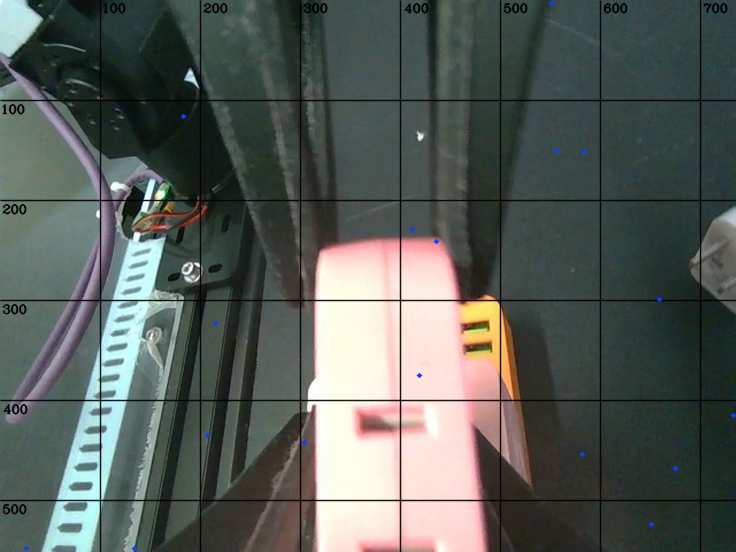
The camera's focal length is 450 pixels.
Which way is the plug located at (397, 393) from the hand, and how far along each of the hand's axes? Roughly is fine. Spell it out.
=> two millimetres right, thirty-eight millimetres up, thirty-one millimetres back
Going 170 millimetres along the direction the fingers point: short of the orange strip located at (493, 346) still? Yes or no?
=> no
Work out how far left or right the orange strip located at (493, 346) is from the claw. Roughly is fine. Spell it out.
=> fifty millimetres right
